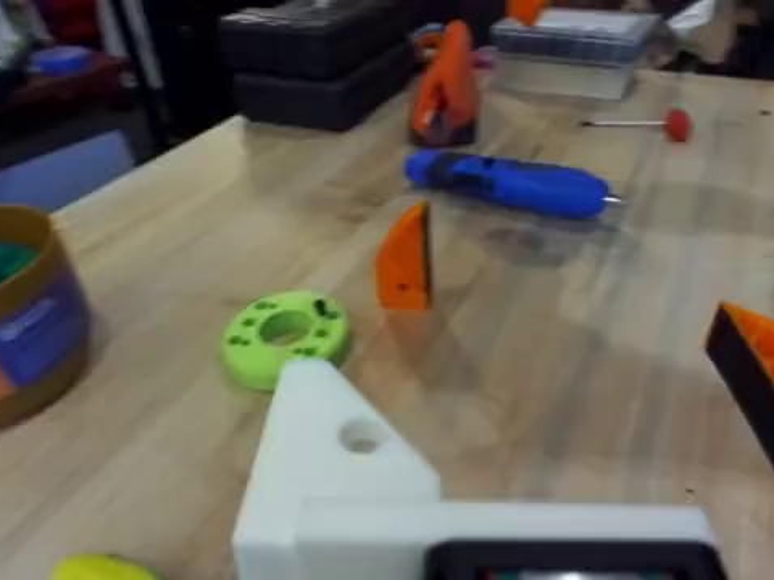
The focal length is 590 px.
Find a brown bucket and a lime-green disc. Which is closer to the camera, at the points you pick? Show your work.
Brown bucket: at (8, 339), depth ≈ 34.9 cm
Lime-green disc: at (287, 327), depth ≈ 43.7 cm
Depths: 34.9 < 43.7
Closer: brown bucket
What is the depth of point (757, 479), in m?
0.328
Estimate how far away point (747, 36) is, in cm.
157.2
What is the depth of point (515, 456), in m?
0.346
